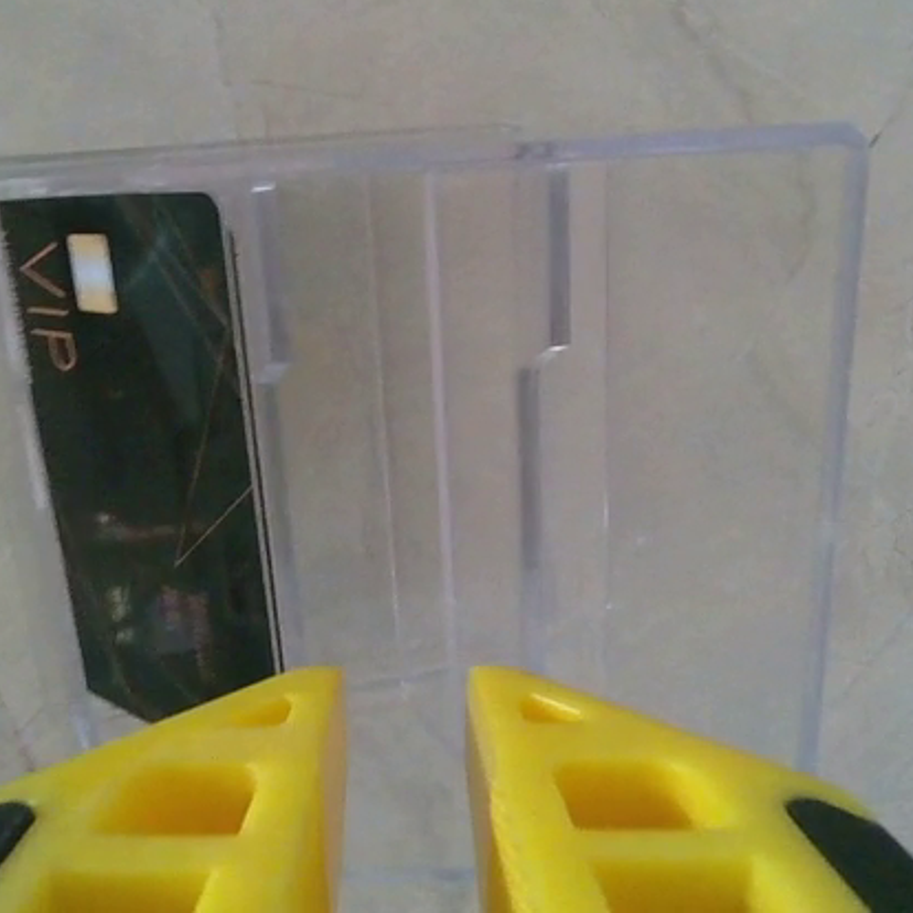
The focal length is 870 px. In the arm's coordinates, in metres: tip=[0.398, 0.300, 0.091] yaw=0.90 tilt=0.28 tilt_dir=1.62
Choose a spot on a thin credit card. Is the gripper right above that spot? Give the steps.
Thin credit card: pixel (122, 283)
Spot straight below the gripper: (319, 471)
Gap right in the image ≈ -0.030 m
Gap up in the image ≈ 0.040 m
Image right, in the arm's axes = (cos(yaw), sin(yaw)) = (cos(0.90), sin(0.90)) = (0.622, 0.783)
Image up, in the arm's axes = (-sin(yaw), cos(yaw)) = (-0.783, 0.622)
Move = gap right · image right + gap up · image up = -0.030 · (0.622, 0.783) + 0.040 · (-0.783, 0.622) = (-0.050, 0.001) m
Target = tip + move = (0.398, 0.300) + (-0.050, 0.001) = (0.348, 0.301) m
Length of the move = √((-0.050)² + 0.001²) = 0.050 m
Lined up (within 0.02 m)? 0.050 ≥ 0.02, so no
